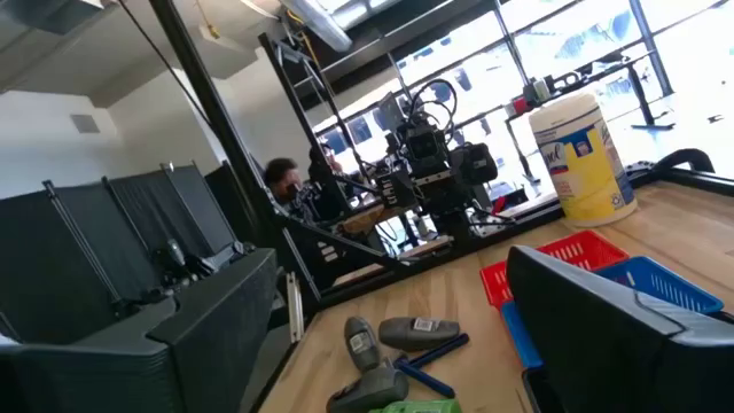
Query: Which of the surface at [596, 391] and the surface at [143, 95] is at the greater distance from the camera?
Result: The surface at [143, 95] sits farther back.
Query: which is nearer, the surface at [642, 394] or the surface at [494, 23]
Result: Pretty sure it's the surface at [642, 394].
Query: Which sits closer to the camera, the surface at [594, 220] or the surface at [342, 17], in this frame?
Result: Closer: the surface at [594, 220]
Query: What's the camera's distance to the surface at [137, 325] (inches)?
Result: 2.5 inches, roughly.
